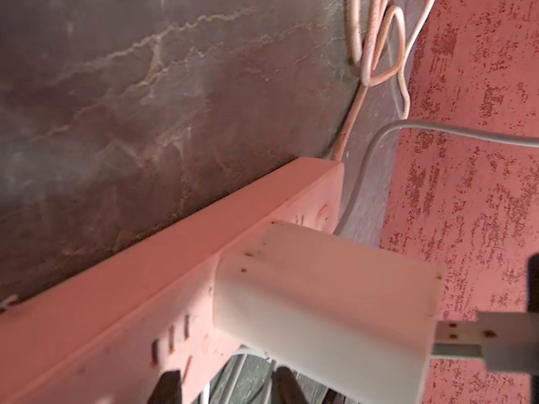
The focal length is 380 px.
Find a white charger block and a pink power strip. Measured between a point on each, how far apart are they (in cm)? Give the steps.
White charger block: at (323, 323), depth ≈ 9.7 cm
Pink power strip: at (16, 365), depth ≈ 7.3 cm
Gap in the image plane ≈ 6.5 cm
Depth gap = 9.7 - 7.3 = 2.4 cm
Straight-line distance = √(gap in the image plane² + depth gap²) = √(6.5² + 2.4²) = 6.9 cm
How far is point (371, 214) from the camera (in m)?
0.494
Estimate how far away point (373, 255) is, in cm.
12.0
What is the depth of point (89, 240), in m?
0.108
